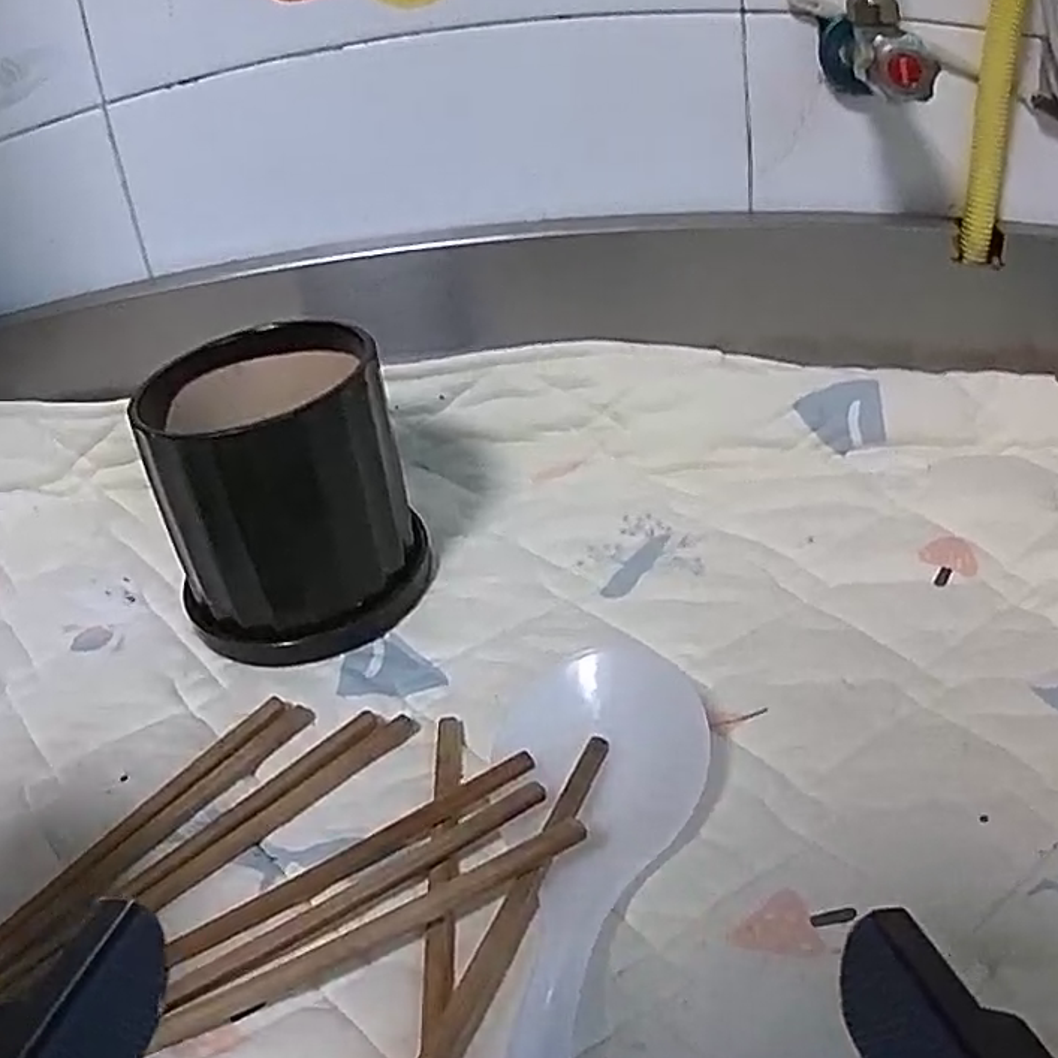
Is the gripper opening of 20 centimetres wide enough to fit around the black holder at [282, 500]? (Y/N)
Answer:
Y
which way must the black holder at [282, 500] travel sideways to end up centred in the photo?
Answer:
Right
